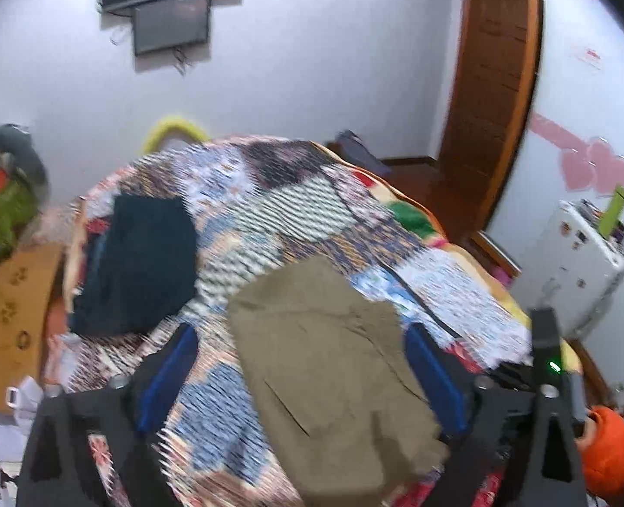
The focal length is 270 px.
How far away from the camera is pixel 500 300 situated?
14.61 inches

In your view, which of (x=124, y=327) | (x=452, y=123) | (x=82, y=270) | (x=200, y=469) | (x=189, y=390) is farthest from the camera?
(x=452, y=123)

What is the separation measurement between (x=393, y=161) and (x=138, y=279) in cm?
217.8

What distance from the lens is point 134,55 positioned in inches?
32.74

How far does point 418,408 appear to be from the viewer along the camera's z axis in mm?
207

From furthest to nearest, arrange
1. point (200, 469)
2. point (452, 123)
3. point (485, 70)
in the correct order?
point (452, 123) > point (485, 70) > point (200, 469)

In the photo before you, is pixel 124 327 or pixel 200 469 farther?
pixel 124 327

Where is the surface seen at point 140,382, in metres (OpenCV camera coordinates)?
(-0.053, 0.040, 0.063)

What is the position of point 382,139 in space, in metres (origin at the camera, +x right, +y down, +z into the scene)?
(0.570, -0.910, 1.941)

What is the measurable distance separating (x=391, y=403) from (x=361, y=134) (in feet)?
6.339

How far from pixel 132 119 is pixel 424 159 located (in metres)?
2.357

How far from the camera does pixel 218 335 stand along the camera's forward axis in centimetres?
29.4

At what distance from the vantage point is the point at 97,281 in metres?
0.359

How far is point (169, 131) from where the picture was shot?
1.200 meters

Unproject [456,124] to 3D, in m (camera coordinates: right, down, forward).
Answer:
(1.236, -1.089, 1.832)

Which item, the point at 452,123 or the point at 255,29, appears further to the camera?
the point at 452,123

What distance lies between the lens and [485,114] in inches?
60.11

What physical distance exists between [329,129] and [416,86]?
2.810ft

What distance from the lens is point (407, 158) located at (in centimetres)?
218.0

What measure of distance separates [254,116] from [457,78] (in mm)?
1699

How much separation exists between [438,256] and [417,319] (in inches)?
5.18

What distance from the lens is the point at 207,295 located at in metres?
0.368

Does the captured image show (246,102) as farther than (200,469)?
Yes
